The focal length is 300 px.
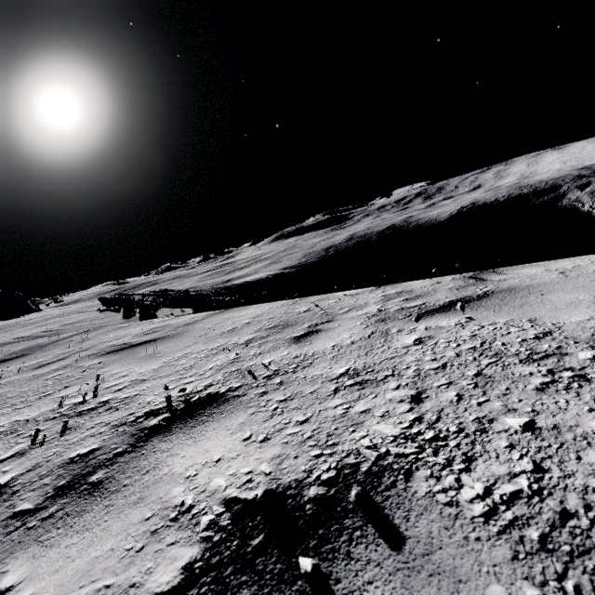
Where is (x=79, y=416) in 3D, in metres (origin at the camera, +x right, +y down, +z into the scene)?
(-1.48, 0.81, 2.02)

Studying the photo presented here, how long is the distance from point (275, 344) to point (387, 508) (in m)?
2.00

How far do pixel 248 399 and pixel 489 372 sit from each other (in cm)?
119

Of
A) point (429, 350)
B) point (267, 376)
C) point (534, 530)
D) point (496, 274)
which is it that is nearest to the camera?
point (534, 530)

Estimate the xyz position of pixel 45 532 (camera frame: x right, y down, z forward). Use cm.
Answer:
(-87, 81, 103)

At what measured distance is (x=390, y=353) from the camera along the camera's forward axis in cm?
182

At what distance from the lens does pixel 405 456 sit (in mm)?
926

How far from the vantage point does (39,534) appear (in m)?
1.03

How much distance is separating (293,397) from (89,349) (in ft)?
15.2

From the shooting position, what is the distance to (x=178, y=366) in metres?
2.75

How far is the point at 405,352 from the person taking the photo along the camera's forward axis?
1.78m

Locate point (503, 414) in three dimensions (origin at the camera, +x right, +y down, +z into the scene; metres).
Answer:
(0.70, 0.40, 1.02)

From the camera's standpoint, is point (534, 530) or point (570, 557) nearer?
point (570, 557)

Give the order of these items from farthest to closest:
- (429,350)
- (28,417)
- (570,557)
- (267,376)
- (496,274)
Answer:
(496,274)
(28,417)
(267,376)
(429,350)
(570,557)

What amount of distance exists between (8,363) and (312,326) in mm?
6081

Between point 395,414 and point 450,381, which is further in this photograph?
point 450,381

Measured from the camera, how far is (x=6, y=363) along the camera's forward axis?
5.66 metres

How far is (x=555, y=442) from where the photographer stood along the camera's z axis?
2.76ft

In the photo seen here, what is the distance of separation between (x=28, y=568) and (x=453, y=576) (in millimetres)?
1198

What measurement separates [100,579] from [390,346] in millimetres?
1679

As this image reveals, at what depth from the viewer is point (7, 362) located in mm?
5711

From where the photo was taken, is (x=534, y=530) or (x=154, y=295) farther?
(x=154, y=295)

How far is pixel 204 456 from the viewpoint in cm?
119
